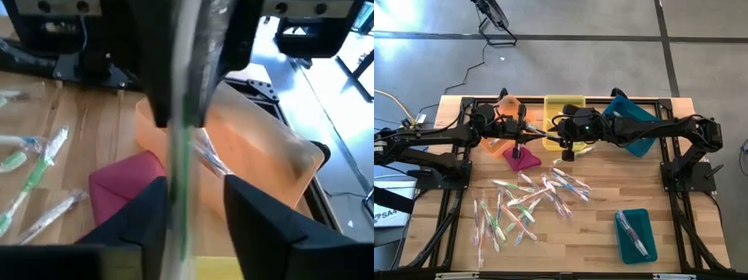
(1) Estimate the straight-line distance from the gripper tips to the toothbrush near (181, 155). Measure in millimeters. Tell me briefly.
Solution: The gap is 20 mm.
